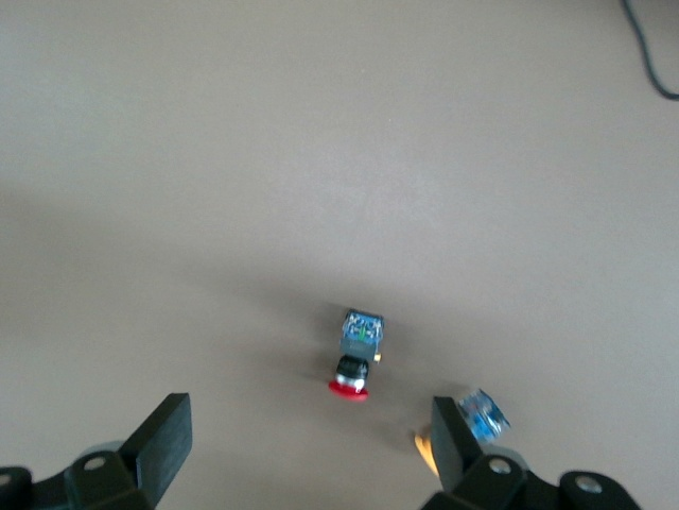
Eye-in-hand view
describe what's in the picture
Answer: Two black gripper fingers reach in over a plain greyish surface with a small blue, black and red object between them, another blue item with a yellow-orange part partly behind the right finger, and a dark cable at the top right.
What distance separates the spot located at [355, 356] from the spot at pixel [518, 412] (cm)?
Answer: 16.8 centimetres
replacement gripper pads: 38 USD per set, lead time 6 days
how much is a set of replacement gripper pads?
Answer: 38 USD
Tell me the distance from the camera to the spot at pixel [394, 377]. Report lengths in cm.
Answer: 39.5 centimetres
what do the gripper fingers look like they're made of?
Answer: They look like black plastic or coated metal, with silver-coloured screws.
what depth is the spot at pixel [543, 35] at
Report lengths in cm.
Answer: 37.2 centimetres
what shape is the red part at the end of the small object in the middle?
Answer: It's a rounded, flattened disc-like shape.
